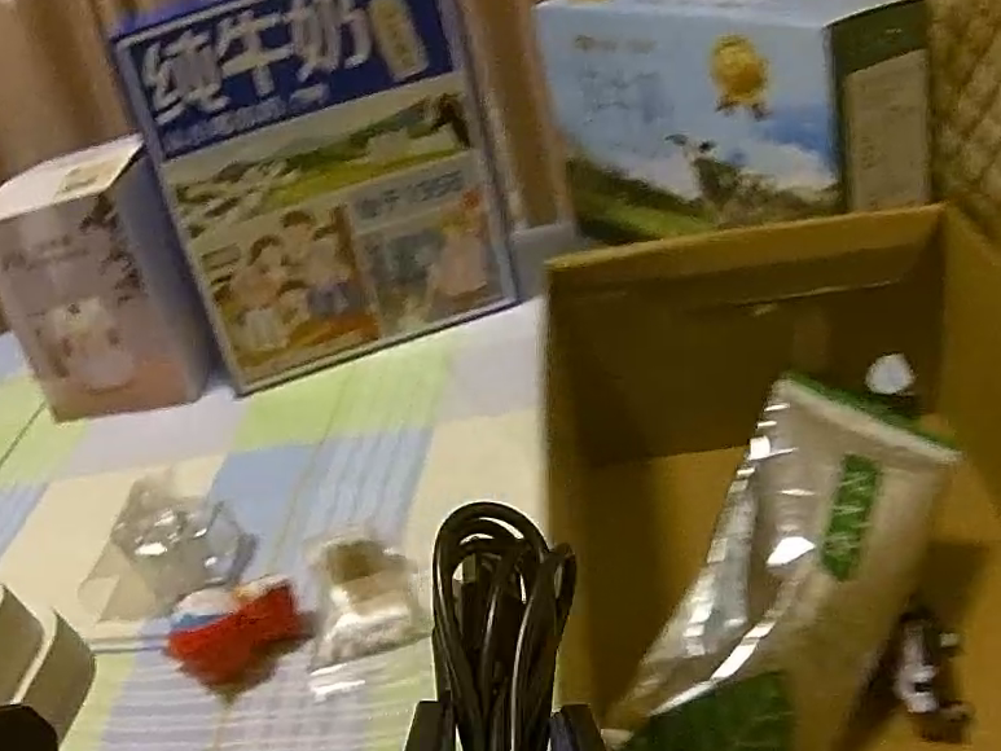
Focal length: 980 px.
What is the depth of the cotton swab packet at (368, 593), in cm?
50.8
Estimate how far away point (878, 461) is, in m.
0.384
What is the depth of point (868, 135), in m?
0.559
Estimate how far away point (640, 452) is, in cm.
54.1
